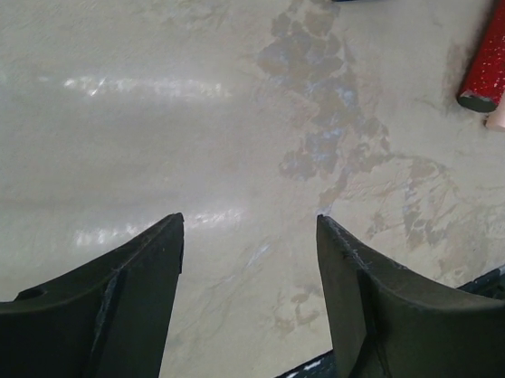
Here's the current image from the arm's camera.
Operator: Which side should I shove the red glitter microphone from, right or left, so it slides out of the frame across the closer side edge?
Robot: left
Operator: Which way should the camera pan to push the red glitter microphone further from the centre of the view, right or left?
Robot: left
